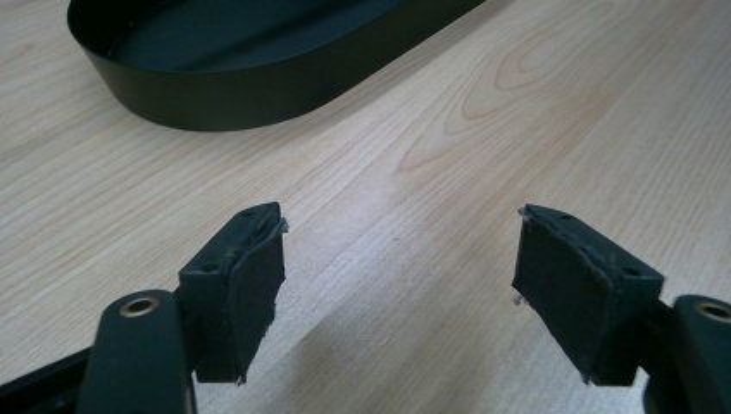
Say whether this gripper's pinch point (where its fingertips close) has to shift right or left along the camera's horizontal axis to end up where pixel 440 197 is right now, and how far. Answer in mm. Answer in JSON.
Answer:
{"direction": "right", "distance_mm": 20}

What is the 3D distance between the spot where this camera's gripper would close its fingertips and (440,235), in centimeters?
3.1

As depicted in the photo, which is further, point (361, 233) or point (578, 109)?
point (578, 109)

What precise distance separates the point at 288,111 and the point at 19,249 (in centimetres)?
11.5

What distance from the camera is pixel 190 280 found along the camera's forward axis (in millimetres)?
66

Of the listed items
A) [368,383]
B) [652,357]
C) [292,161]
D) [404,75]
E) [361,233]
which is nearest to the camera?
[652,357]

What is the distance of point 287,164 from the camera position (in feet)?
0.525

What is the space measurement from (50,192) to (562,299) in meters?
0.187

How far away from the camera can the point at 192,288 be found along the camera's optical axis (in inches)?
2.61

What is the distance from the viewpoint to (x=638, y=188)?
150mm

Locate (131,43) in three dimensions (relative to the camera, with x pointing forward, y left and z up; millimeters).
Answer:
(211, 133, 93)

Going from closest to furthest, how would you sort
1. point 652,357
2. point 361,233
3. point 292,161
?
point 652,357 → point 361,233 → point 292,161

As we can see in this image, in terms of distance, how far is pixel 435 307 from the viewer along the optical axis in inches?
4.82

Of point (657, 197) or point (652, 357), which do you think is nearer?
point (652, 357)

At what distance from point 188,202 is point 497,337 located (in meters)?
0.124

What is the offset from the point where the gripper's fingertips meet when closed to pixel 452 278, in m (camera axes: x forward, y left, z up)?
(0.015, -0.020, -0.017)

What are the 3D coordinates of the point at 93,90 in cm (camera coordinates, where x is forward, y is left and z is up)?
(19.1, 14.0, 6.0)

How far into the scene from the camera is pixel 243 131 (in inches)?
6.77

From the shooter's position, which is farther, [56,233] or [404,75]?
[404,75]

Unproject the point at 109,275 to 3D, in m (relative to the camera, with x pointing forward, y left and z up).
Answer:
(0.130, 0.090, -0.024)

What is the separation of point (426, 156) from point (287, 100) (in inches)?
2.64

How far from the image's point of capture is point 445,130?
171mm

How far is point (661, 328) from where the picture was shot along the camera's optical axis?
64 mm

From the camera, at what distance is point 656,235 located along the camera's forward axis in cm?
13.7

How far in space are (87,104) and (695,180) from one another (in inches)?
10.98

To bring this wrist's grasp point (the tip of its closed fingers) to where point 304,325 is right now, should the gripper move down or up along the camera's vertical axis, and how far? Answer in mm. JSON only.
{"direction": "down", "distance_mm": 30}

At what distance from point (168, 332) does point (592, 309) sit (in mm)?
74
